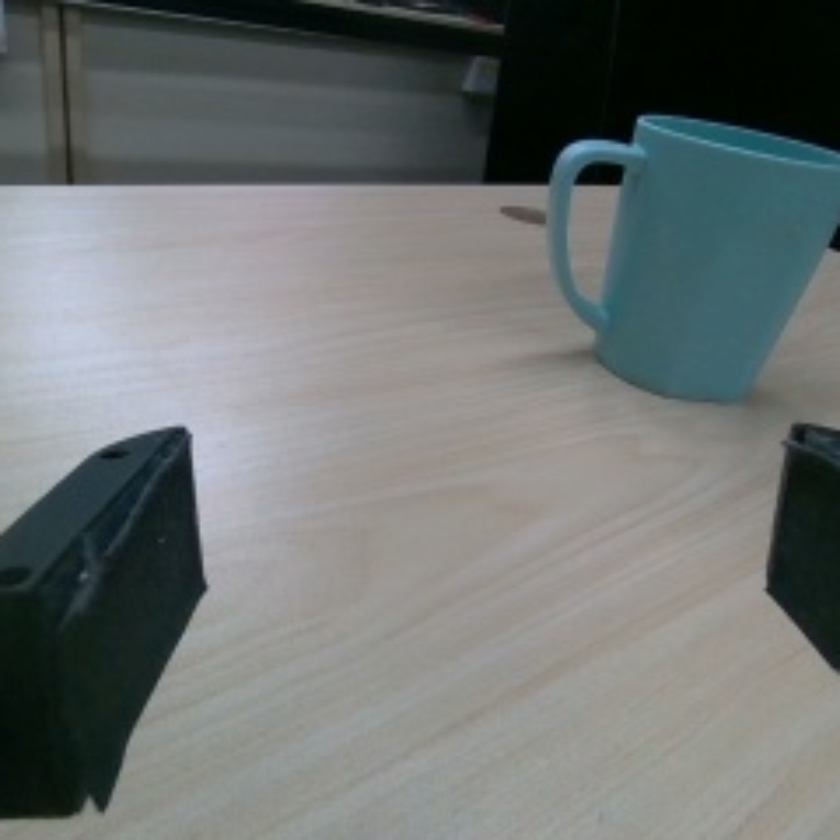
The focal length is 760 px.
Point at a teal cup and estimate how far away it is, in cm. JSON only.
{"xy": [736, 194], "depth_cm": 26.9}
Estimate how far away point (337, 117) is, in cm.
161.5
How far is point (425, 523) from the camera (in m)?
0.22
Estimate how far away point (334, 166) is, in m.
1.66
